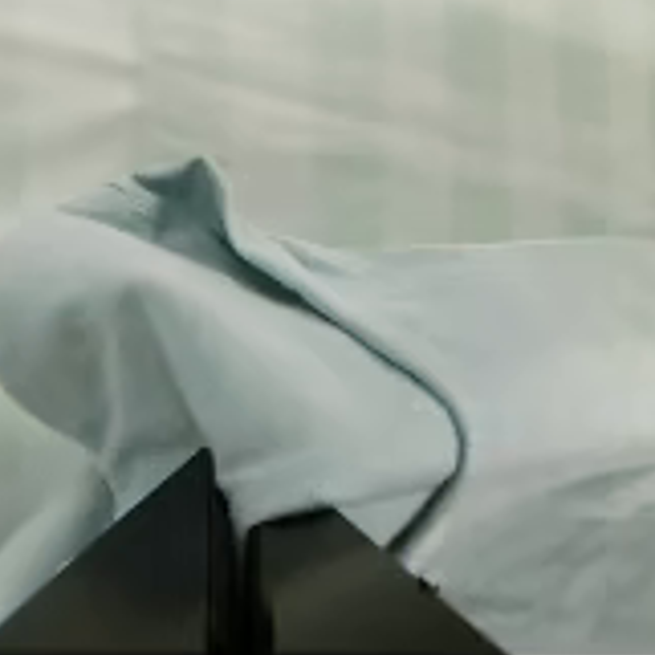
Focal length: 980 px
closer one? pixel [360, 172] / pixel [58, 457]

pixel [58, 457]

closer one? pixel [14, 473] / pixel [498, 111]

pixel [14, 473]

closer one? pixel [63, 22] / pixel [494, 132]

pixel [63, 22]

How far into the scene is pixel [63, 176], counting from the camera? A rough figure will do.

about 30 cm

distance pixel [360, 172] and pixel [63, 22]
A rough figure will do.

about 13 cm

